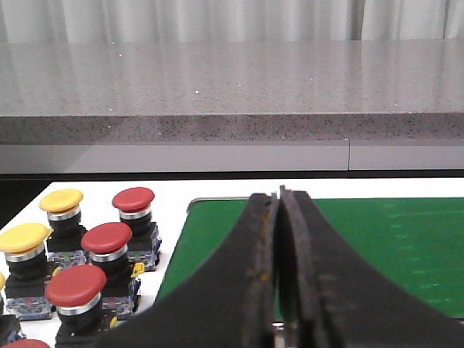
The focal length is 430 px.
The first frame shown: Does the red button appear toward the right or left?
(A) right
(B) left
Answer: (B)
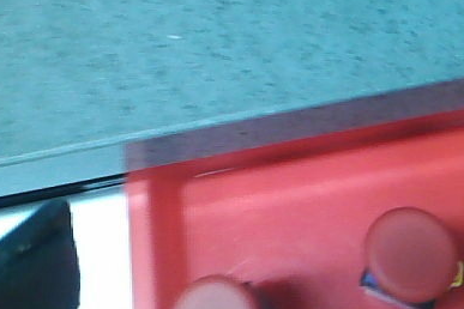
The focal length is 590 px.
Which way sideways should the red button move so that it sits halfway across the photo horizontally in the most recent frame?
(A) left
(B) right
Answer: (A)
